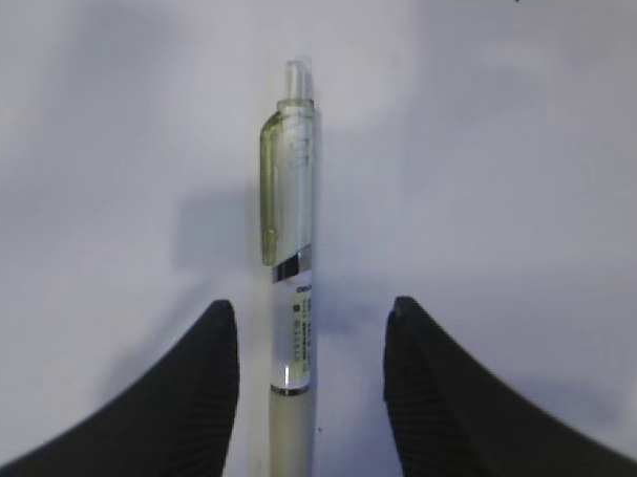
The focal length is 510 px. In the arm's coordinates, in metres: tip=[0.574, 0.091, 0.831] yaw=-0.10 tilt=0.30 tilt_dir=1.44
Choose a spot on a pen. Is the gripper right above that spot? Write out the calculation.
Pen: pixel (294, 279)
Going straight down, the gripper lands at: (305, 280)
Error right in the picture ~ -0.003 m
Error up in the picture ~ 0.001 m
Picture right, in the arm's axes = (cos(yaw), sin(yaw)) = (cos(-0.10), sin(-0.10)) = (0.995, -0.100)
Picture up, in the arm's axes = (-sin(yaw), cos(yaw)) = (0.100, 0.995)
Move = error right * picture right + error up * picture up = -0.003 * (0.995, -0.100) + 0.001 * (0.100, 0.995) = (-0.003, 0.001) m
Target = tip + move = (0.574, 0.091) + (-0.003, 0.001) = (0.571, 0.092) m
Distance to move = sqrt((-0.003)**2 + 0.001**2) = 0.003 m
Lined up (within 0.02 m)? 0.003 < 0.02, so yes
